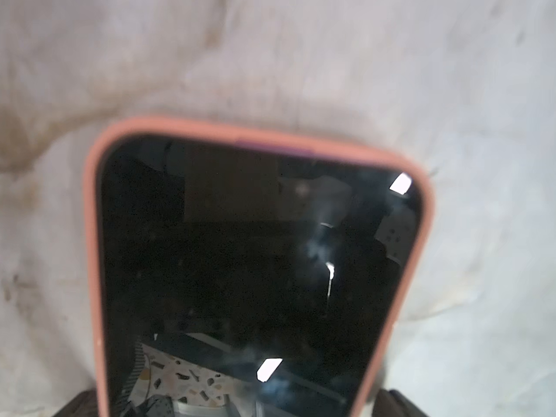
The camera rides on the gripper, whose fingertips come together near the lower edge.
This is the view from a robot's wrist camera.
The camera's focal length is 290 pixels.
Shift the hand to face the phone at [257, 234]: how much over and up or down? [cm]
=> Right 0.3 centimetres, up 5.6 centimetres
